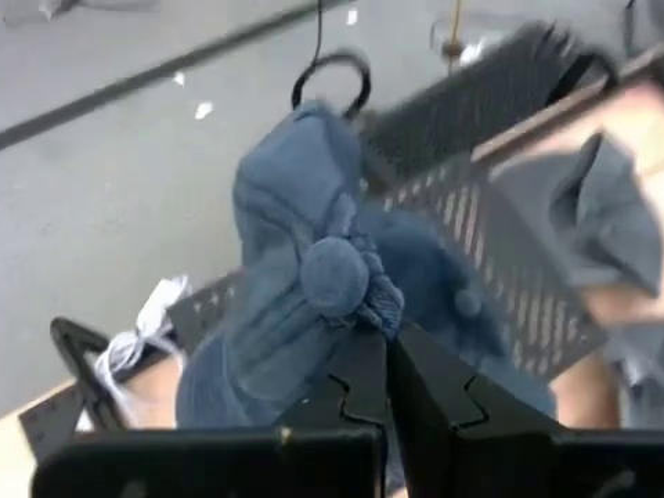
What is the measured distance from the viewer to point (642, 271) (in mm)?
501

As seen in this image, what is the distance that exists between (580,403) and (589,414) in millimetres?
15

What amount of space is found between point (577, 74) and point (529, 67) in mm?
381

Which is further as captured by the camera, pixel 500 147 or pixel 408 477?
pixel 500 147

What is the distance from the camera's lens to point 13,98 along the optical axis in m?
1.558

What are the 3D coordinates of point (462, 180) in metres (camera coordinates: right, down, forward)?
(0.125, -0.065, 0.426)

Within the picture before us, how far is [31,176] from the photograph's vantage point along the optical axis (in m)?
1.456

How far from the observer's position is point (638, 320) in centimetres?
51.8

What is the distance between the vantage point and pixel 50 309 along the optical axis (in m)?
1.307

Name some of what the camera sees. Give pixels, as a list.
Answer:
- hat [303, 263]

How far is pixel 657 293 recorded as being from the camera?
0.489 metres

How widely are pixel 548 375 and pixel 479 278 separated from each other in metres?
0.098

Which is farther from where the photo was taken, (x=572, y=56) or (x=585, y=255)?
(x=572, y=56)

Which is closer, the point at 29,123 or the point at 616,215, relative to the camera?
the point at 616,215

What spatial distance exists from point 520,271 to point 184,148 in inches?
53.30

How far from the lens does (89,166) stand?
1.479 metres

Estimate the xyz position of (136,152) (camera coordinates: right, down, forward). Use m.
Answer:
(-0.652, -0.320, 1.505)

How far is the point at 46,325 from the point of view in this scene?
50.76 inches
